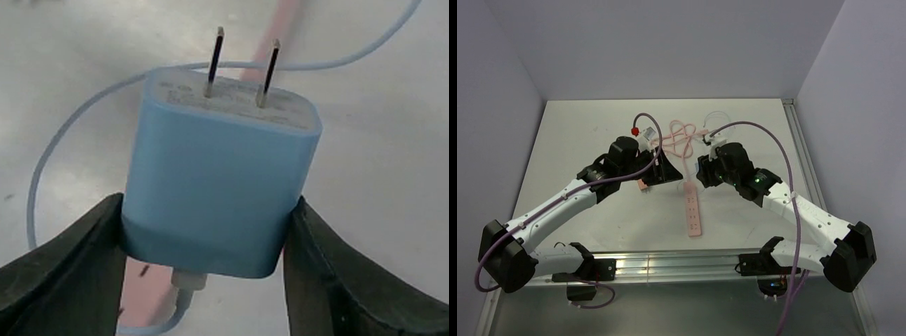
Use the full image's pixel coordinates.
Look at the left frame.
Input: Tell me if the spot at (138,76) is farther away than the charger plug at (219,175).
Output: yes
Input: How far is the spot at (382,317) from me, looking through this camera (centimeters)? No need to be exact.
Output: about 7 centimeters
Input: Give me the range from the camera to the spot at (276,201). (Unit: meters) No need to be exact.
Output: about 0.13 meters
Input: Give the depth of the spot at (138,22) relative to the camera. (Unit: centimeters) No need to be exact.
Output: about 32 centimeters
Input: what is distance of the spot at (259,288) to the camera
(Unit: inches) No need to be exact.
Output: about 12 inches
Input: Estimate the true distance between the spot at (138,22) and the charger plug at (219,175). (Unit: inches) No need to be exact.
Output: about 9 inches
